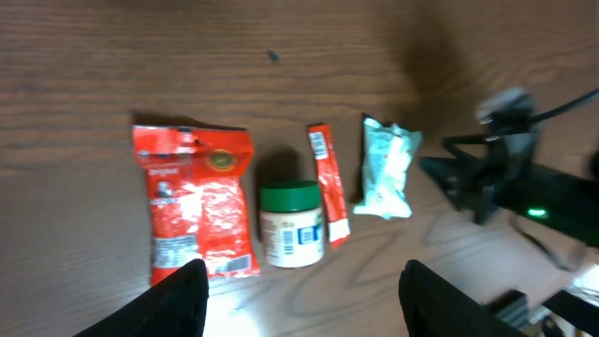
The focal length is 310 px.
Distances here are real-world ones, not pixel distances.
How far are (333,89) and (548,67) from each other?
49.9 centimetres

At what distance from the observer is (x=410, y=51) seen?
439 mm

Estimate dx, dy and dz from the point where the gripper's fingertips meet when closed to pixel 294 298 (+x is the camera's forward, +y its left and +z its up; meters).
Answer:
(0.288, 0.008, -0.130)

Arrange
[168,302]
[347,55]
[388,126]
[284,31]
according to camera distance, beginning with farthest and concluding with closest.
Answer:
[388,126] > [347,55] > [284,31] > [168,302]

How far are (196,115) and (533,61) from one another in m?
0.620

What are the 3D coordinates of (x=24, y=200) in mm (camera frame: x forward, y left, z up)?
(264, 243, -28)

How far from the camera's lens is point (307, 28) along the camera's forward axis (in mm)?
369

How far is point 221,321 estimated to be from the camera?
0.345m

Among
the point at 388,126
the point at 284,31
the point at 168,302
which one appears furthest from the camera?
the point at 388,126

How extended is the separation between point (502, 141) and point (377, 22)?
0.229 metres

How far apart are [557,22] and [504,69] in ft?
0.635

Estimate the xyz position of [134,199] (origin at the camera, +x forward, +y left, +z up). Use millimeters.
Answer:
(300, 166, -31)

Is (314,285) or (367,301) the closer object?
(314,285)

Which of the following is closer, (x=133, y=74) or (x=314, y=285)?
(x=133, y=74)

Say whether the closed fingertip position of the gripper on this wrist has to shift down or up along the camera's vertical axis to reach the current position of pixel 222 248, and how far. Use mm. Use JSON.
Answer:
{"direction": "down", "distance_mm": 47}

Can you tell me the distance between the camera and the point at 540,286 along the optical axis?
62.7cm

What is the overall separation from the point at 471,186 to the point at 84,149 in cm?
38.3

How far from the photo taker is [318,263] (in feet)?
1.296

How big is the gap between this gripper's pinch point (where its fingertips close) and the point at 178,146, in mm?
241

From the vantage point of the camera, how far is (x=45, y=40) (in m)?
0.264

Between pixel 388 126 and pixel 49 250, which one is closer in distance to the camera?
pixel 49 250

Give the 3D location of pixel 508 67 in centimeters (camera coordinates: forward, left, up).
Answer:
(53.8, -37.0, 18.1)

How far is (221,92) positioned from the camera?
1.082 feet

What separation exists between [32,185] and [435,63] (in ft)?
1.692

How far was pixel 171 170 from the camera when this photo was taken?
0.936ft

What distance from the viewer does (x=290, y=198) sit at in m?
0.307

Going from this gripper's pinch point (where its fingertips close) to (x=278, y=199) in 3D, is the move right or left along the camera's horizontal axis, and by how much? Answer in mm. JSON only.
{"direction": "left", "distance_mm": 23}
